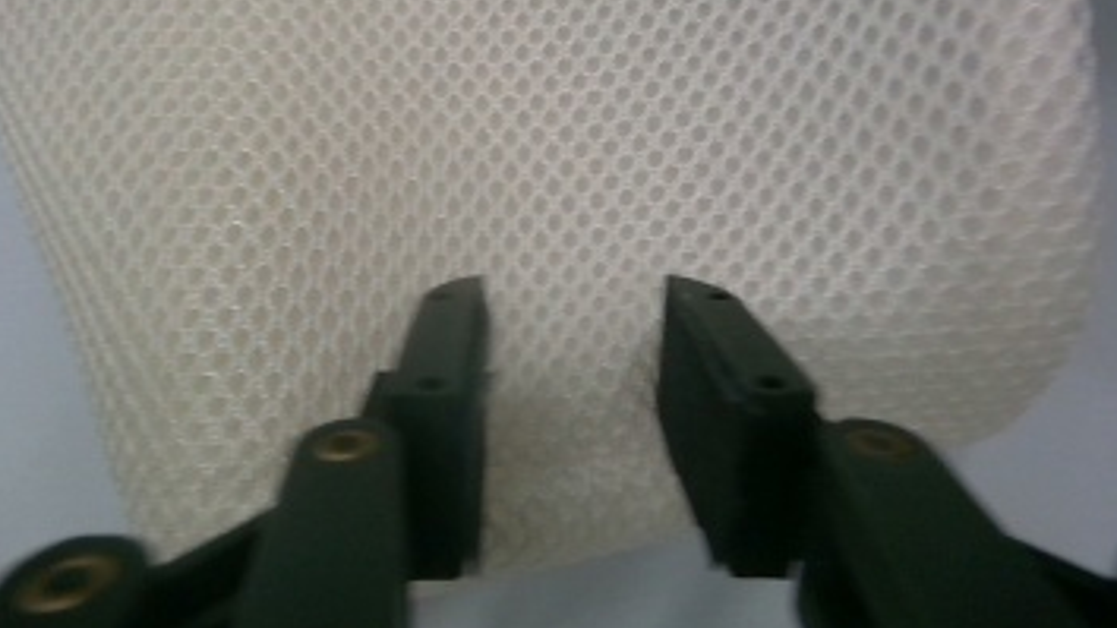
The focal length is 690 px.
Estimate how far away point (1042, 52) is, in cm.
9.0
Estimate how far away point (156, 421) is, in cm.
9.1
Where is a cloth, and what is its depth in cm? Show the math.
Location: (519, 102)
Opposite edges: (45, 239), (1087, 239)
Apparent size = 1087 - 45 = 1042 px
Physical size ≈ 14.5 cm
Distance = focal length · physical size / apparent size = 690 · 14.5 / 1042 = 9.6 cm
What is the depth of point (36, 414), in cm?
14.6
